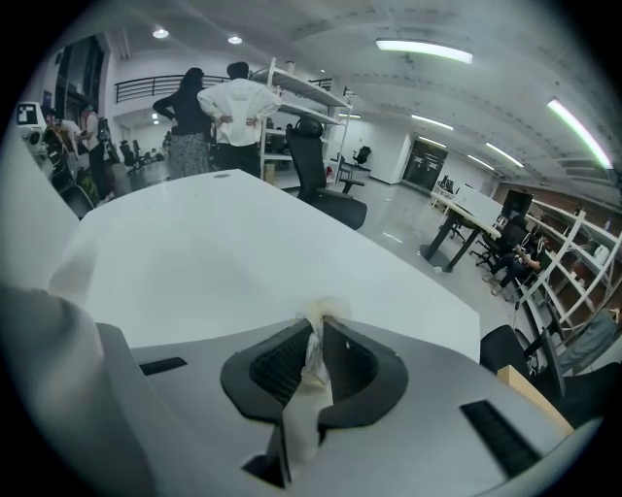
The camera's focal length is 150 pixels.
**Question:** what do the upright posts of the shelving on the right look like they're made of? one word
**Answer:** Metal

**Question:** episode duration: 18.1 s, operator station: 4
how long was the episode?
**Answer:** The episode lasted 18.1 s.

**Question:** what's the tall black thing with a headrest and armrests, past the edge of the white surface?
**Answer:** That's an office chair.

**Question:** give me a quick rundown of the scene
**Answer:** It's a fisheye view of a large indoor workspace with fluorescent ceiling lights, desks, office chairs and shelving units. Several people are around the room, including two standing with their backs to the camera. The dark gripper jaws are in the foreground, with a white surface beyond them.

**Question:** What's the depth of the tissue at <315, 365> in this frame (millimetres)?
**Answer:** 95

